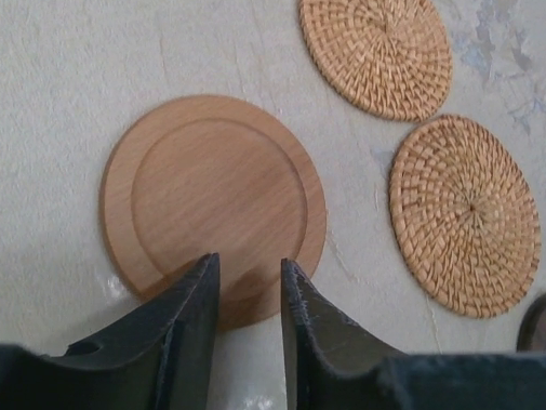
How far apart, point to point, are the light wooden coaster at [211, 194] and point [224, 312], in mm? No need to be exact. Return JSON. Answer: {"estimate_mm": 45}
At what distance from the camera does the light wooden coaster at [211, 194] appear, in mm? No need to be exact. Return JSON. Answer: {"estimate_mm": 163}
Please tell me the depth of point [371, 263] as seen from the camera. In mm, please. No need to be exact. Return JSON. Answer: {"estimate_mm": 193}
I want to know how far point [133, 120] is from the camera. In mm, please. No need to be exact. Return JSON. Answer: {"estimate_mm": 159}
